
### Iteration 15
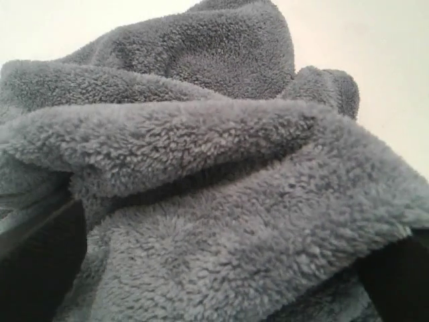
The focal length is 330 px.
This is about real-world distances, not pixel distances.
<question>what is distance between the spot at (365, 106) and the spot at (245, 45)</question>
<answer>About 0.097 metres.</answer>
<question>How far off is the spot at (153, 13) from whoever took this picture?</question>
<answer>It's roughly 0.275 metres from the lens.</answer>
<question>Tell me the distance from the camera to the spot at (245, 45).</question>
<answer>Its depth is about 0.219 metres.</answer>
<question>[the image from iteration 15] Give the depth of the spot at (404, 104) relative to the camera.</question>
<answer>Estimated at 0.235 metres.</answer>

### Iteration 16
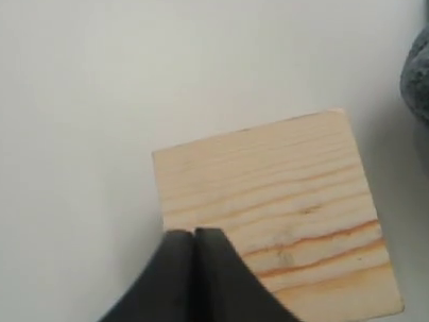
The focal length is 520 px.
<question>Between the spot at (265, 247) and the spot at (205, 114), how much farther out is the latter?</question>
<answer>The spot at (205, 114) is farther by 0.100 metres.</answer>
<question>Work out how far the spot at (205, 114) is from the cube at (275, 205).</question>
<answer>That's roughly 0.110 metres.</answer>
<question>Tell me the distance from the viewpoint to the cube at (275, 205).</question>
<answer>The depth is 0.201 metres.</answer>
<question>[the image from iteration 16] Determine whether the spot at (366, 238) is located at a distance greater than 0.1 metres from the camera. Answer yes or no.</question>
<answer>yes</answer>

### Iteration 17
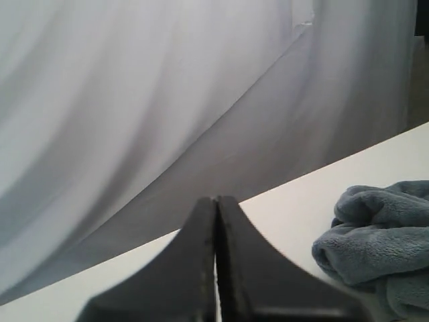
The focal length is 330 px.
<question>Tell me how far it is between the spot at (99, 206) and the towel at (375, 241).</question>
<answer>roughly 0.978 metres</answer>

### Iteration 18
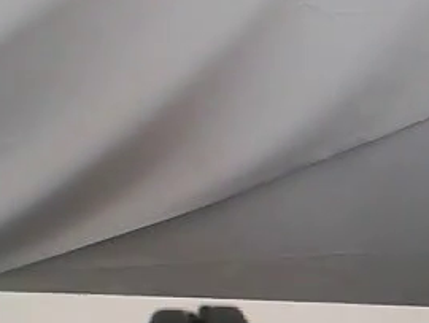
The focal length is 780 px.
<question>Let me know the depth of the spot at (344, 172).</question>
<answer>Looks like 1.149 metres.</answer>

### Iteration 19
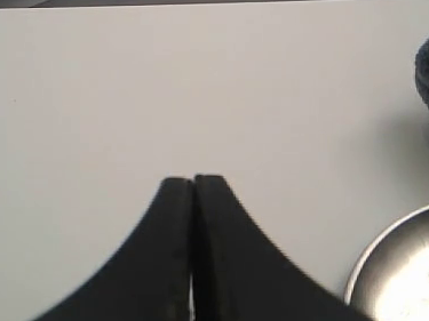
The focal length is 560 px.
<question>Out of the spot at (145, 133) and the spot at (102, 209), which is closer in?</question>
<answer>The closer one is the spot at (102, 209).</answer>
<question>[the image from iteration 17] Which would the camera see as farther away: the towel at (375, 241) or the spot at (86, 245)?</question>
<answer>The more distant is the spot at (86, 245).</answer>
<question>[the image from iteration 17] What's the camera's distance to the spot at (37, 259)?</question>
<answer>1.207 metres or so.</answer>
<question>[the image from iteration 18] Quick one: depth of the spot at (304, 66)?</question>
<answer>Somewhere near 1.106 metres.</answer>
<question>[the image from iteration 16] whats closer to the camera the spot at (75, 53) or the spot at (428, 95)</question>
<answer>The spot at (428, 95) is closer to the camera.</answer>
